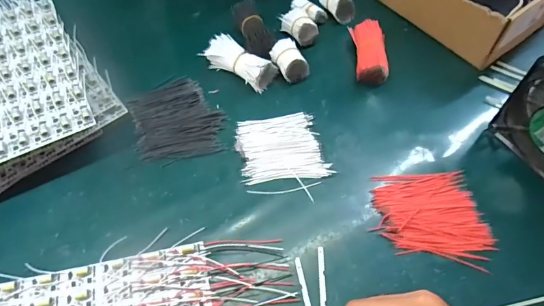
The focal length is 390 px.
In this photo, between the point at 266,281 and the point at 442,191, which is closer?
the point at 266,281

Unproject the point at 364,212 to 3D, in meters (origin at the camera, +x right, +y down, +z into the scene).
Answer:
(0.095, 0.061, 0.410)

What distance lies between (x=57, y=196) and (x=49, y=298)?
0.365 feet

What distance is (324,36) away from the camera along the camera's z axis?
56.4 centimetres

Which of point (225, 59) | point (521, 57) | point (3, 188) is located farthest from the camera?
point (521, 57)

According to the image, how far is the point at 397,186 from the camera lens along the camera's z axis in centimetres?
42.5

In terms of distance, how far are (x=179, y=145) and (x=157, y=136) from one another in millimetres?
31

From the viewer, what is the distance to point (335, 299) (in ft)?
1.213

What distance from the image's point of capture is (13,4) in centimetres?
50.5

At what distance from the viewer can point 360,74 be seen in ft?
1.608

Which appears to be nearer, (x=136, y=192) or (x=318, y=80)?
(x=136, y=192)

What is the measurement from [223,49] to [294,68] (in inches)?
3.85

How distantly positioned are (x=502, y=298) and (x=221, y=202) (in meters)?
0.355

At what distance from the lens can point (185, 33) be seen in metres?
0.565

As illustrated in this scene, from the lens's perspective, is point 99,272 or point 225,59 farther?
point 225,59

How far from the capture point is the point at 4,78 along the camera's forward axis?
434 millimetres

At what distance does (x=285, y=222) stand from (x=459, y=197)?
0.178 meters

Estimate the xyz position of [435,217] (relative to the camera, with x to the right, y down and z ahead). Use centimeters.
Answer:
(16.2, 6.3, 40.0)

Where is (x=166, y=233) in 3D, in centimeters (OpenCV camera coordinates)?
(-11.0, 8.4, 40.3)

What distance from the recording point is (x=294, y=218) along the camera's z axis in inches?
16.18

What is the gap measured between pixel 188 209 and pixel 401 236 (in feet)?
0.721

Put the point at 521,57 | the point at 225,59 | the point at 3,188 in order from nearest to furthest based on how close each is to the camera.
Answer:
the point at 3,188 → the point at 225,59 → the point at 521,57

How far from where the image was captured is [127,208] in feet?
1.376
